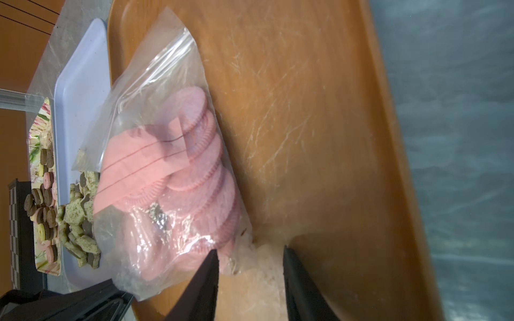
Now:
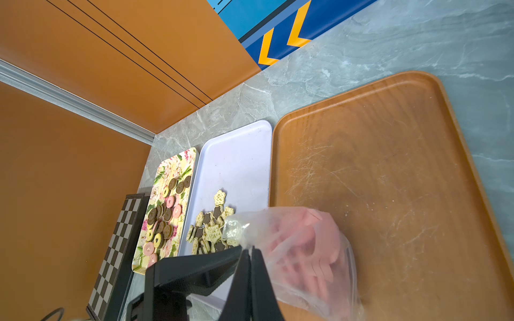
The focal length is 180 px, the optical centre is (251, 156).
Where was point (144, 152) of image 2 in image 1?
[22, 122]
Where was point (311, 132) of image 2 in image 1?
[152, 15]
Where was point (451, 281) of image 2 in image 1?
[319, 210]
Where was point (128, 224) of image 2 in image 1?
[15, 220]
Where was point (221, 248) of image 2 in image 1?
[88, 227]
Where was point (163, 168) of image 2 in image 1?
[37, 139]
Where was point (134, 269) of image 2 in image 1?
[38, 267]
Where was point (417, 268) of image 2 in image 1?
[279, 201]
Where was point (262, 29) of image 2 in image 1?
out of view
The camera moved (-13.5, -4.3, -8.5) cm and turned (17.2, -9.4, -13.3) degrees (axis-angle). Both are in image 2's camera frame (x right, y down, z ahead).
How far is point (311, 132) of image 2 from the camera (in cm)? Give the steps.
In image 1: (152, 15)
Lens distortion: small, but non-square pixels can throw off triangulation
Depth by eye ~ 29.5 cm
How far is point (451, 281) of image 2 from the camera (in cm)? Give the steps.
In image 1: (319, 210)
Lens distortion: small, but non-square pixels can throw off triangulation
Depth by eye ~ 15.5 cm
